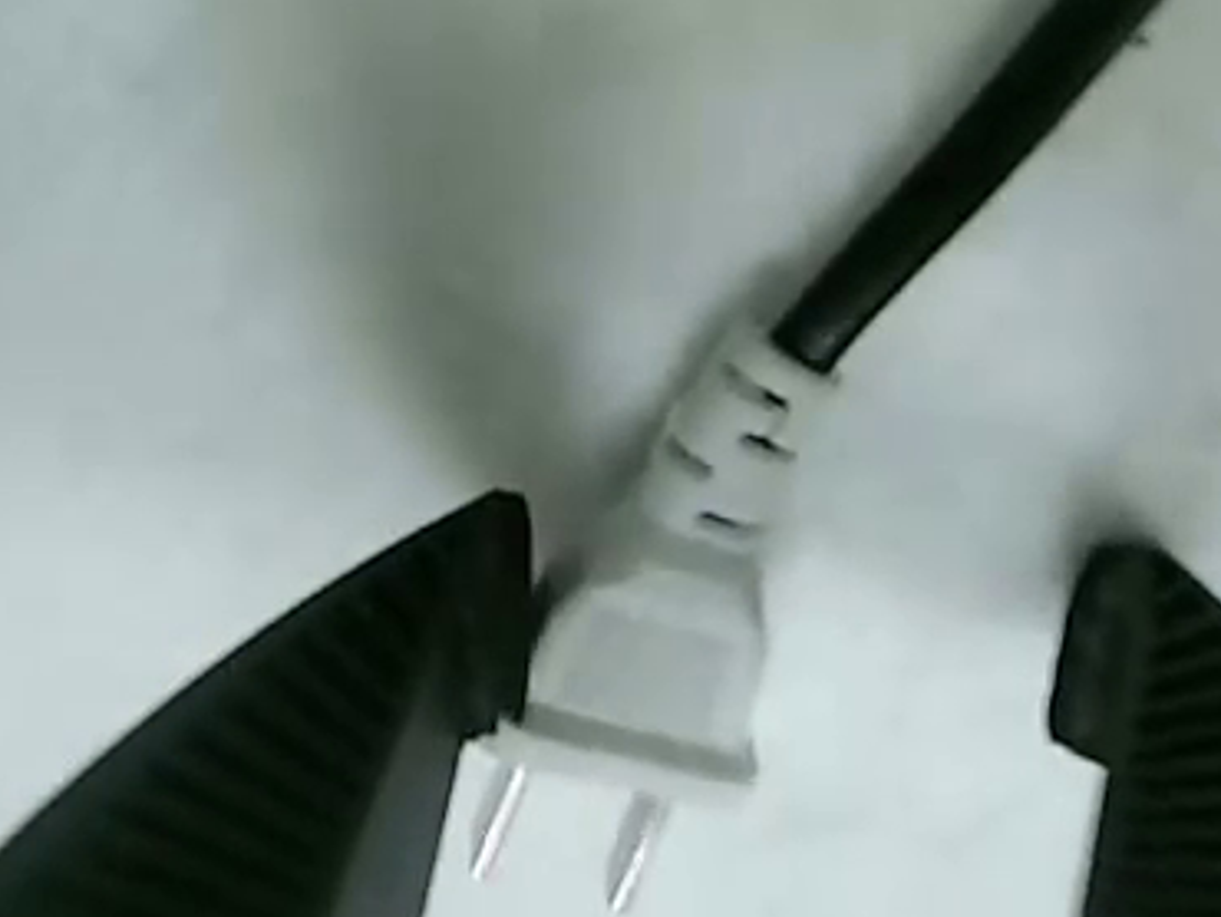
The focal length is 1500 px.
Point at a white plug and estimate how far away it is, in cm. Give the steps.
Pixel: (651, 641)
Opposite edges: (549, 578), (763, 657)
Size in the image = √((763 - 549)² + (657 - 578)²) = 228 px
Real size ≈ 2.1 cm
Distance = focal length × real size / size in the image = 1500 × 2.1 / 228 = 13.8 cm
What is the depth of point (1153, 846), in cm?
9.1
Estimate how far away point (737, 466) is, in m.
0.127
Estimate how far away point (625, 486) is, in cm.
13.4
